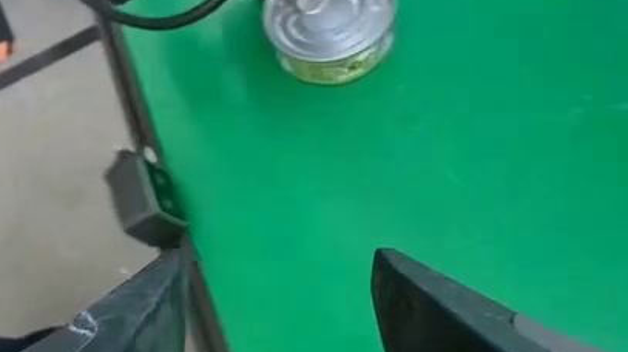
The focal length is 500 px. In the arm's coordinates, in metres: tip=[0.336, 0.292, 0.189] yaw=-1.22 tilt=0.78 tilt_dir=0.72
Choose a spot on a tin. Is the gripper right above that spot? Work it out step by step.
Tin: pixel (330, 5)
Where the gripper would land: (381, 340)
Offset right in the image ~ -0.010 m
Offset up in the image ~ 0.208 m
Image right, in the arm's axes = (cos(yaw), sin(yaw)) = (cos(-1.22), sin(-1.22)) = (0.344, -0.939)
Image up, in the arm's axes = (-sin(yaw), cos(yaw)) = (0.939, 0.344)
Move = offset right * image right + offset up * image up = -0.010 * (0.344, -0.939) + 0.208 * (0.939, 0.344) = (0.192, 0.081) m
Target = tip + move = (0.336, 0.292) + (0.192, 0.081) = (0.528, 0.373) m
Length of the move = sqrt(0.192**2 + 0.081**2) = 0.208 m
Lined up (within 0.02 m)? 0.208 >= 0.02, so no
